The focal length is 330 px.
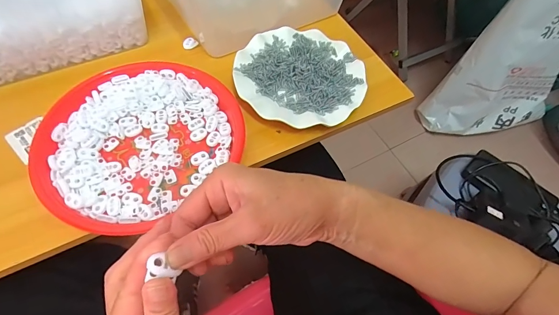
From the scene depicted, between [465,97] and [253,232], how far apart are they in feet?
2.934

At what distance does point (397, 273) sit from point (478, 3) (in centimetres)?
101.2

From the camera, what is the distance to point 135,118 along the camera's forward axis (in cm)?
42.2

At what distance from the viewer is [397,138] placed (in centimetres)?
100.8

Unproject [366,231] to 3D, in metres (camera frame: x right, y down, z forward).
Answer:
(0.065, 0.056, 0.248)

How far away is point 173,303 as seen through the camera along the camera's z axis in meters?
0.207

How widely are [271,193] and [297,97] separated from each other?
26.5cm

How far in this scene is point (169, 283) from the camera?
0.659 feet

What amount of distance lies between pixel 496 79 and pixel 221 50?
715 mm

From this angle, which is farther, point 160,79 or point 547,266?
point 160,79

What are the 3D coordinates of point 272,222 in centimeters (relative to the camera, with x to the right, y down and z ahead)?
(-0.5, 4.2, 21.3)

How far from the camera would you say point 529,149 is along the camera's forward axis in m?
1.040

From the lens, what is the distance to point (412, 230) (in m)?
0.258

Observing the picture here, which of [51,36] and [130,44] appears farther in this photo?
[130,44]

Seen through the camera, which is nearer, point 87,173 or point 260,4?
point 87,173

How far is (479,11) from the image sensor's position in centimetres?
98.3

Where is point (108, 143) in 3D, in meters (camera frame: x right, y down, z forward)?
(-0.210, -0.017, 0.405)

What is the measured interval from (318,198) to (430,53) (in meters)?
1.140

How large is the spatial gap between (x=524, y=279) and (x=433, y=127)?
80.8 cm

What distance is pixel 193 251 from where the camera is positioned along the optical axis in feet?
0.693

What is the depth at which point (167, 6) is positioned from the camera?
548 millimetres

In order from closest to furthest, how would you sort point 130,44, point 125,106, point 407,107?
point 125,106 < point 130,44 < point 407,107

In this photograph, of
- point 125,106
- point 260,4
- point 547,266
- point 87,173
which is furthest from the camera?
point 260,4
